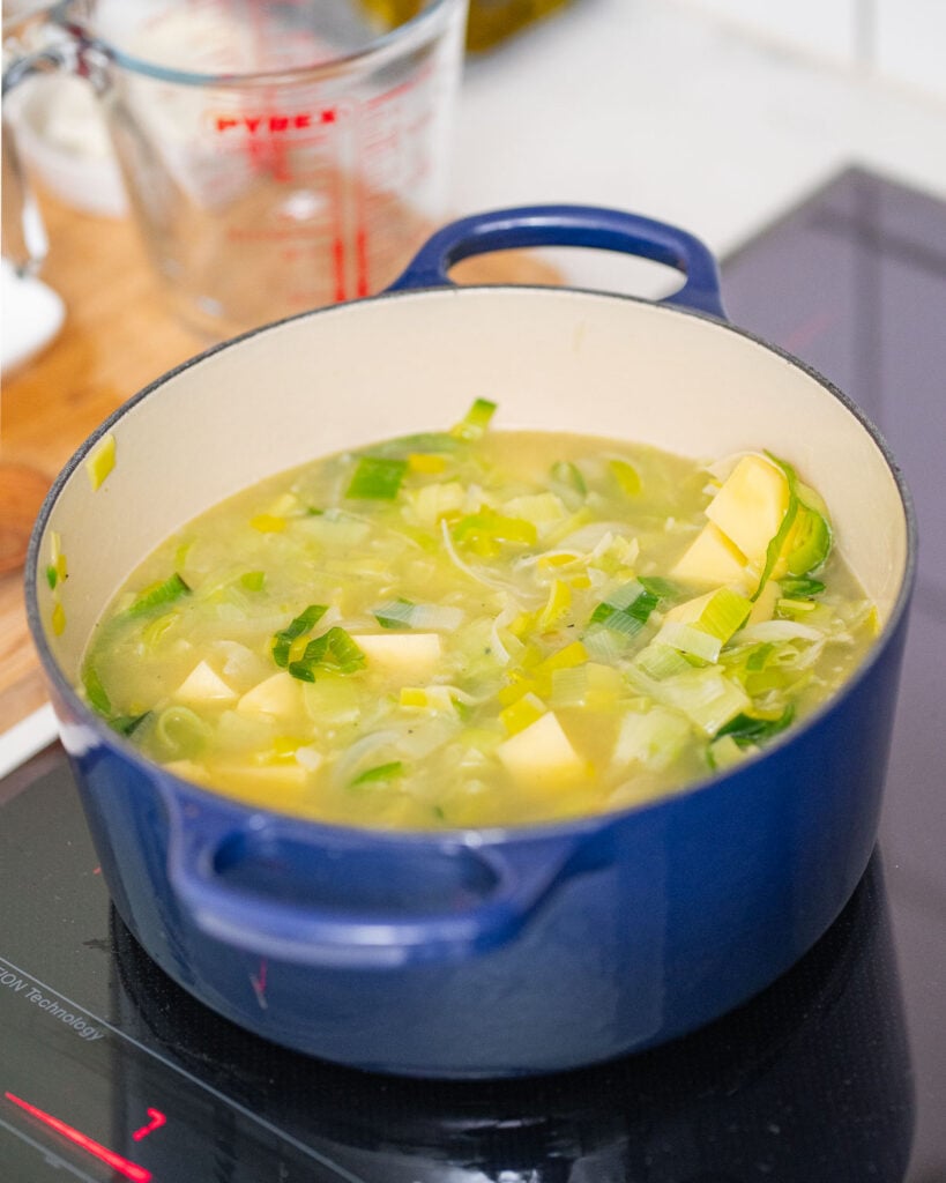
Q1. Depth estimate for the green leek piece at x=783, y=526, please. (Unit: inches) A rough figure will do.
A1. 30 inches

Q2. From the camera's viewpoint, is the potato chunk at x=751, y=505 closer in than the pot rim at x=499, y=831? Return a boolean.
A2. false

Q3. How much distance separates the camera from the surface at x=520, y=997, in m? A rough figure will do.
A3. 0.63 metres

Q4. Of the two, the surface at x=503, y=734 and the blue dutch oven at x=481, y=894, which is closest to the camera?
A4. the blue dutch oven at x=481, y=894

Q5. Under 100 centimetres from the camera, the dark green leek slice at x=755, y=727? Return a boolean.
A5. true

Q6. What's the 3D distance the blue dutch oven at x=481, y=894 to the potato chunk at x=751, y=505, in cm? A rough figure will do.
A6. 21 centimetres

